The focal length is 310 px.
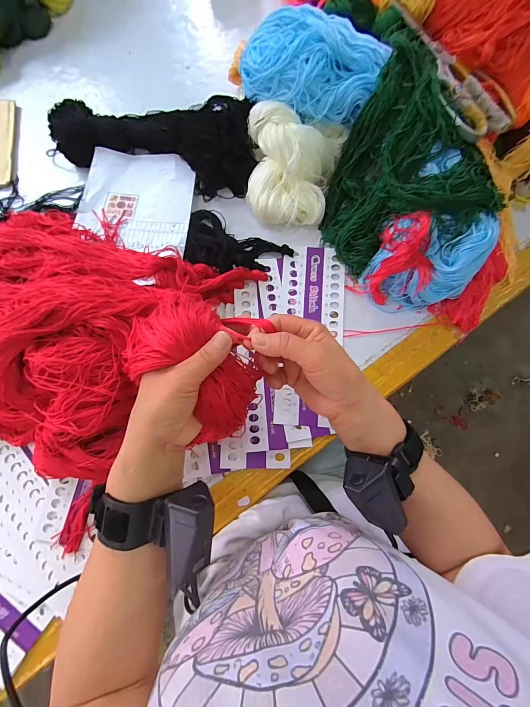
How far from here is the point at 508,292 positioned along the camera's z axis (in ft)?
1.374

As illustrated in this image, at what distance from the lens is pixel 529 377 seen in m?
1.128

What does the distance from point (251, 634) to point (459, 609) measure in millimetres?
127

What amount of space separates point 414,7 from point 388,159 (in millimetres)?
219

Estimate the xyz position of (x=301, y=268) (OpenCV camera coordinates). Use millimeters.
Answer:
(51, -117, 421)

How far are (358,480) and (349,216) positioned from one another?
32.8cm

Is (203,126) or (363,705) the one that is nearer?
(363,705)

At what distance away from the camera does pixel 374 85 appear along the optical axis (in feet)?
1.175

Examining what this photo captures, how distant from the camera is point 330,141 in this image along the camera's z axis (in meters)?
0.407

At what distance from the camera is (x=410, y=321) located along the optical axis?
0.410 meters

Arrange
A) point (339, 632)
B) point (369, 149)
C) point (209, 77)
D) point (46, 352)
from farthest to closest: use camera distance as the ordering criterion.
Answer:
point (209, 77), point (369, 149), point (46, 352), point (339, 632)

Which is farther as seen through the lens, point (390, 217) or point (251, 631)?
point (390, 217)

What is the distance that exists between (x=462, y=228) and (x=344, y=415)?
0.277m

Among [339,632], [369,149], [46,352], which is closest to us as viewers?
[339,632]

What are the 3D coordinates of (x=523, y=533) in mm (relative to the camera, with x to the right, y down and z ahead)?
(850, 592, 1003)

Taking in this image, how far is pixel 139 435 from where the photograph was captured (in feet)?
0.727

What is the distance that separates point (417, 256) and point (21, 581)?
593 mm

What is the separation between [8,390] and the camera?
1.072 ft

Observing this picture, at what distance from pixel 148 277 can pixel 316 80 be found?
0.308 metres

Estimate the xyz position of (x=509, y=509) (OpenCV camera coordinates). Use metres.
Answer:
(0.825, 0.527, 1.030)

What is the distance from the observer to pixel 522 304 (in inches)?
45.14

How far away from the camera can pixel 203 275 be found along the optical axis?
403mm
